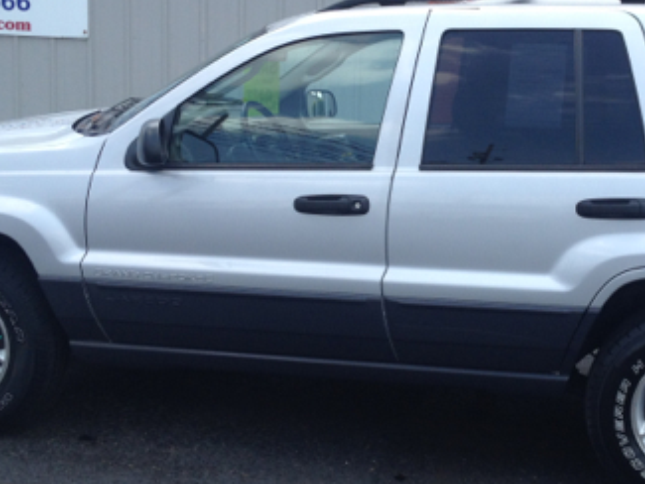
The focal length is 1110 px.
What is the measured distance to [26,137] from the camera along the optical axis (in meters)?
4.84

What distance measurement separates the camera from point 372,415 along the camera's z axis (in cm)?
514

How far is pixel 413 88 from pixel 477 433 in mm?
1639

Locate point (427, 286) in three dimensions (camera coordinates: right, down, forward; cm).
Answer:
(40, 17, 415)

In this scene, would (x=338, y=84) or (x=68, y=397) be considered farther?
(x=68, y=397)

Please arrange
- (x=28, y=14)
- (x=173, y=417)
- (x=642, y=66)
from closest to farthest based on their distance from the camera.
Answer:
(x=642, y=66) → (x=173, y=417) → (x=28, y=14)

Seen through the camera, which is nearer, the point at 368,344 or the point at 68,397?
the point at 368,344

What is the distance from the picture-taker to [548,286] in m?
4.03

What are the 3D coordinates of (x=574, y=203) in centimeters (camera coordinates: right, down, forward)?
(92, -14, 398)

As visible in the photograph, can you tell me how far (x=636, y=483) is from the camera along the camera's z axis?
13.4 ft

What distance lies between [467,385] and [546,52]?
52.1 inches

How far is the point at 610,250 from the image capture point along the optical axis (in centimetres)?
395

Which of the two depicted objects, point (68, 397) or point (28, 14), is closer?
point (68, 397)

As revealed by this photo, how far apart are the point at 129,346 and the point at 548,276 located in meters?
1.76

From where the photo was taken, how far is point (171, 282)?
4.47m

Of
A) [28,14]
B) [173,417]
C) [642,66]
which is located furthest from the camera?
[28,14]

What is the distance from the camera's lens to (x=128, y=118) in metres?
4.59

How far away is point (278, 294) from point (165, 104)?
0.91m

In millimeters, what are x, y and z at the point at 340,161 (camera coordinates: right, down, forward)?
(70, -311, 4292)

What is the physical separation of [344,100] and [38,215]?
1.32m

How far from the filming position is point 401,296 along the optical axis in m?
4.19

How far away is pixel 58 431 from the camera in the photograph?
4982mm

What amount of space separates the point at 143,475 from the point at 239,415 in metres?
0.74
